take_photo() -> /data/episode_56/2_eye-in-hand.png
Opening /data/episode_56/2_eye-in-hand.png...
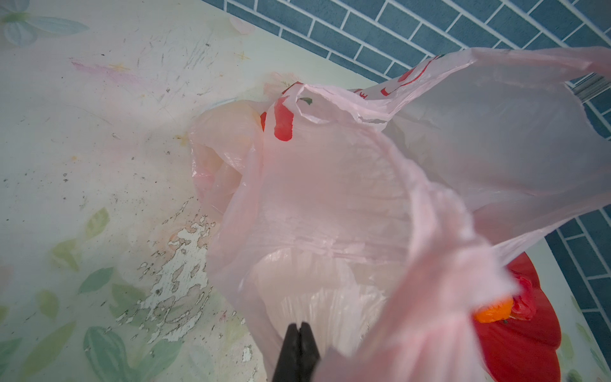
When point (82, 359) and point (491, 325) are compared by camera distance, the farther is point (491, 325).
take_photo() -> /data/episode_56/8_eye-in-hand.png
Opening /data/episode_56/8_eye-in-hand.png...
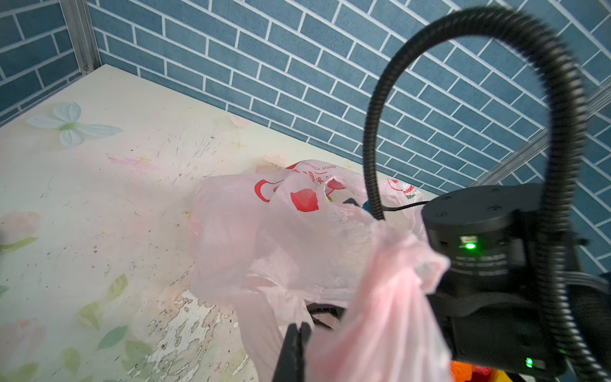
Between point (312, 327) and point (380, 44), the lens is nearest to point (312, 327).
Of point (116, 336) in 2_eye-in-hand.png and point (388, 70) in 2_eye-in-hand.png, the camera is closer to point (116, 336) in 2_eye-in-hand.png.
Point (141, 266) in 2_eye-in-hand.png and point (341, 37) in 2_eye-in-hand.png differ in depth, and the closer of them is point (141, 266) in 2_eye-in-hand.png.
